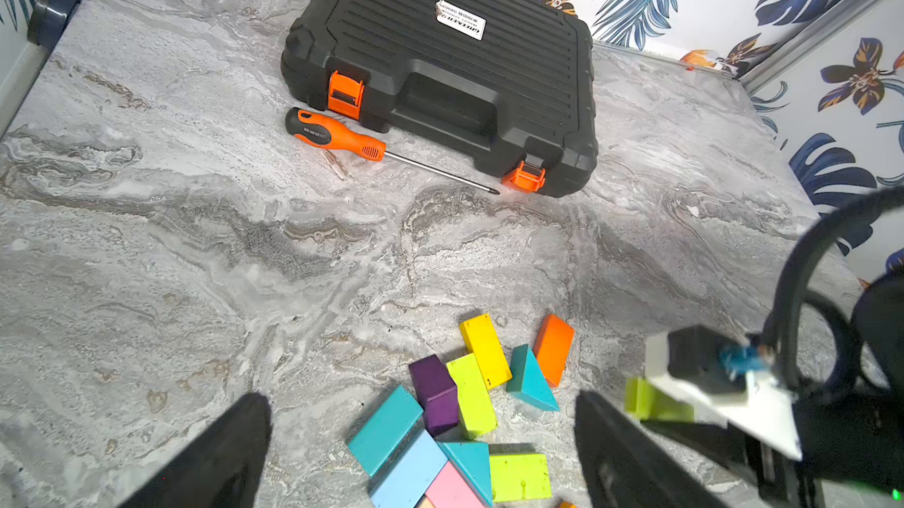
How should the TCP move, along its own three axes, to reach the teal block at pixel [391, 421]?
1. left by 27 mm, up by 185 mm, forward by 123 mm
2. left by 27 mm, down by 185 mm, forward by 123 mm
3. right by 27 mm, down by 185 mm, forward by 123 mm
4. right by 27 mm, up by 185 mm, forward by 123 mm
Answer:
2
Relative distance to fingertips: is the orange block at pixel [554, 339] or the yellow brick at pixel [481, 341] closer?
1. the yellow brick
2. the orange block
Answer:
1
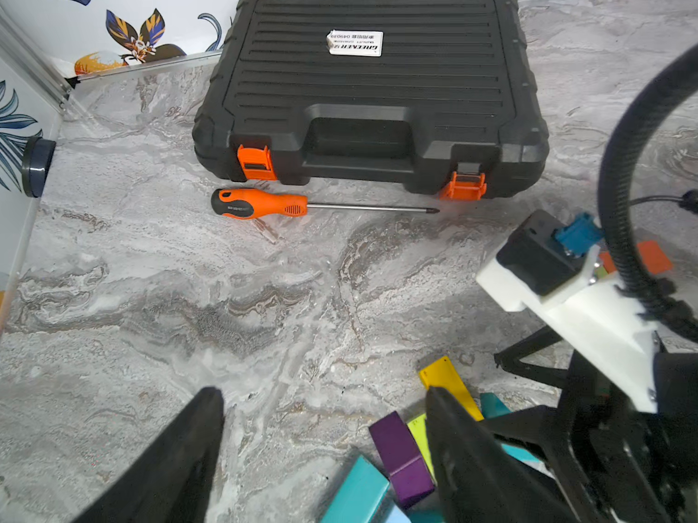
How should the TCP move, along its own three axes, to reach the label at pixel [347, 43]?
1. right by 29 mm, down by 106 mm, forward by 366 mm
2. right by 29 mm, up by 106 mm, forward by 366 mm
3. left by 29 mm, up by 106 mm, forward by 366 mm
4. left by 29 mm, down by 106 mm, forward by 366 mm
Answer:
2
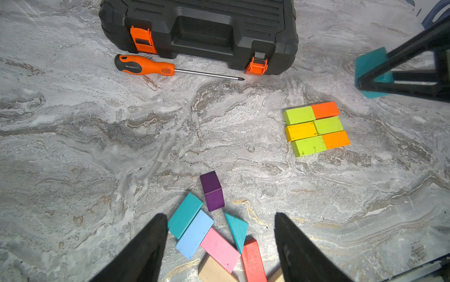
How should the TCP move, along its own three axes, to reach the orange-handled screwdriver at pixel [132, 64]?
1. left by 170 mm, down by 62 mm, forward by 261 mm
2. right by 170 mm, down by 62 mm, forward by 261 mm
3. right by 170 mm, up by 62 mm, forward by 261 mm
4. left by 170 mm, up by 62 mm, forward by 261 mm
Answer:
4
